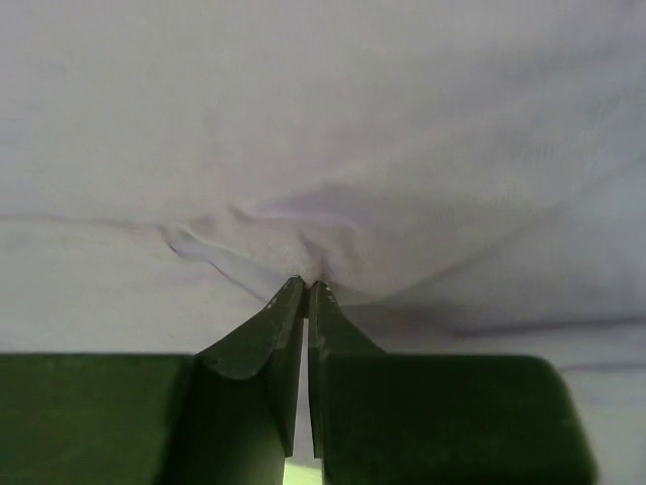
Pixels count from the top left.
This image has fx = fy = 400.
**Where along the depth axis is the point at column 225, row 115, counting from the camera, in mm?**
177 mm.

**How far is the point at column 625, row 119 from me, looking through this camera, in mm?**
139 mm.

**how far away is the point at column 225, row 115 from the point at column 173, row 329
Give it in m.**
0.11 m.

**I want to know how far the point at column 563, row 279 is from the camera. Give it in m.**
0.16 m.

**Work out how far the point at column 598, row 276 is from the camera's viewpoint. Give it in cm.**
15 cm.

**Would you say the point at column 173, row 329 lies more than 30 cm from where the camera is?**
No.

